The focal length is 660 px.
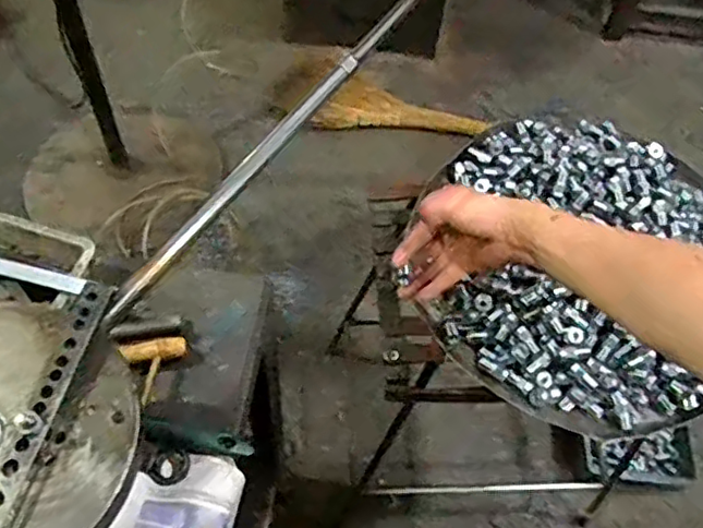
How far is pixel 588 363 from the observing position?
645mm

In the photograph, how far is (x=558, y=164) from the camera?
0.763m

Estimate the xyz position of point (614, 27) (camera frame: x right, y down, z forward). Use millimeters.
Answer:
(861, -773, 2172)

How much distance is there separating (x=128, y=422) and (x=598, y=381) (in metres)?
0.434

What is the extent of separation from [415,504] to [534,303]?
28.37 inches

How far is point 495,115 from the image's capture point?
1.921 metres

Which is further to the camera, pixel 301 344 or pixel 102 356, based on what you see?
pixel 301 344

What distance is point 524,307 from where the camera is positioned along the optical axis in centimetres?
66.1

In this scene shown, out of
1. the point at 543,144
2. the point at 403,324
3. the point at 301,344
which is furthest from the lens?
the point at 301,344

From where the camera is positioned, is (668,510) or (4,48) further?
(4,48)

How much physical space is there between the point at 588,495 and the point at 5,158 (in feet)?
5.542

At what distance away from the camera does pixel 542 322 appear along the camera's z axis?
650 mm

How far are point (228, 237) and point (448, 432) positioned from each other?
646mm

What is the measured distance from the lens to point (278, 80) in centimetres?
183.2

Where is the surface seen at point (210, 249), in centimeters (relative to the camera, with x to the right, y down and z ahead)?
(-32.0, -3.4, 150.8)

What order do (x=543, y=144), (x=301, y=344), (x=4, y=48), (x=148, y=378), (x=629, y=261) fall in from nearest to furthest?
(x=629, y=261), (x=148, y=378), (x=543, y=144), (x=301, y=344), (x=4, y=48)

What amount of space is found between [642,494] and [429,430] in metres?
0.416

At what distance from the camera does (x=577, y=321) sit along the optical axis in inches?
25.14

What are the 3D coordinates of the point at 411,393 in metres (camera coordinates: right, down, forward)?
(0.063, 0.136, 0.700)

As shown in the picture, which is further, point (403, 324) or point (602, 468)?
point (602, 468)

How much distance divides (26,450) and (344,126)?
146.3 centimetres

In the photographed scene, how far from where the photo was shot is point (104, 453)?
412 mm

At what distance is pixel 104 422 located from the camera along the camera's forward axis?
42.3cm
